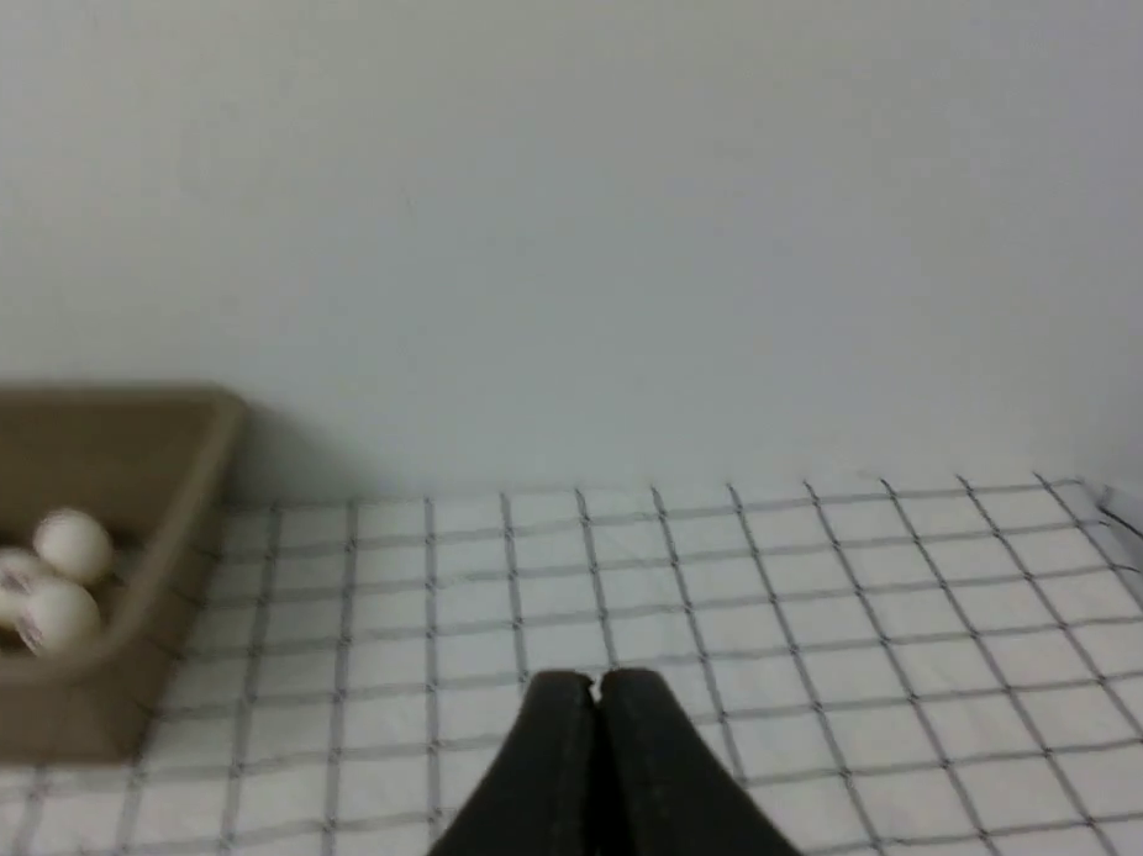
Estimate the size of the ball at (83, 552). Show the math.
True size: about 4.6 cm
Endpoints: (44, 517), (106, 572)
Size in the image = sqrt((106 - 44)^2 + (572 - 517)^2) = 83 px
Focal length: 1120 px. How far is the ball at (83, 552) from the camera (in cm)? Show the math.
Distance from the camera = focal length * true size / size in the image = 1120 * 4.6 / 83 = 62.1 cm
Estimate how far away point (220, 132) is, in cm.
57.3
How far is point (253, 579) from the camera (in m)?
0.661
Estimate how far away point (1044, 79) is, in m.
0.554
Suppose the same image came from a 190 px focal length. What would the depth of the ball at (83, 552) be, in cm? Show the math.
Distance from the camera = focal length * true size / size in the image = 190 * 4.6 / 83 = 10.5 cm
